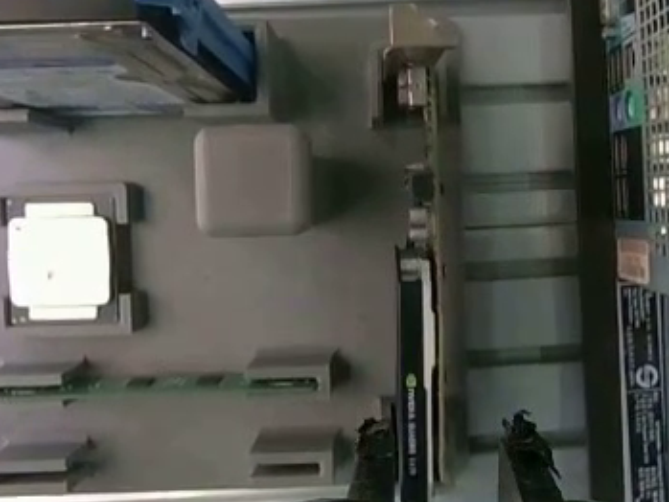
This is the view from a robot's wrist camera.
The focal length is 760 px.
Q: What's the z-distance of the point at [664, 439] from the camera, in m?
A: 0.317 meters.
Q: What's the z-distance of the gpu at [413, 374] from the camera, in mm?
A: 262 millimeters.
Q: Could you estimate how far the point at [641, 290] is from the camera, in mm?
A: 315 millimeters.
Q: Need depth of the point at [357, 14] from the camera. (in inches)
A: 13.2 inches.
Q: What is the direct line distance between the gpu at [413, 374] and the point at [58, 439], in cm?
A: 17.9 centimeters.
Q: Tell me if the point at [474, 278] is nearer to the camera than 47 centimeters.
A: Yes.
